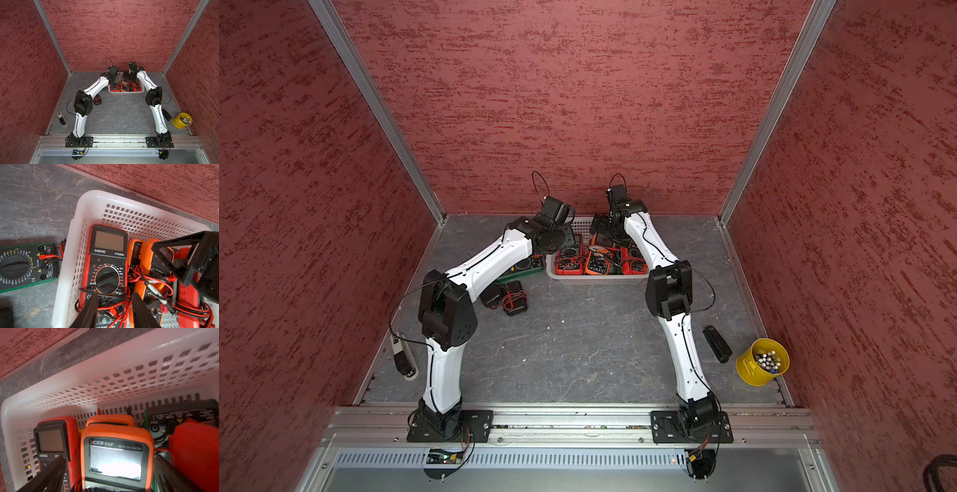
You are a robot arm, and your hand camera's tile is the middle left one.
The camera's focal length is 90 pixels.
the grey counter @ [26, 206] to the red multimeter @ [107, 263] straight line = 23.5 cm
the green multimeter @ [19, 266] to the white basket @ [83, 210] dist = 16.3 cm
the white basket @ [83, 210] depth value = 16.6 cm
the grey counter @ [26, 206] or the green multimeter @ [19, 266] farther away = the grey counter
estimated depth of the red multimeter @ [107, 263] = 18.2 cm
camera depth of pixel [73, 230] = 15.4 cm
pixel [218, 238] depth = 9.3 cm
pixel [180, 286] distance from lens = 18.5 cm
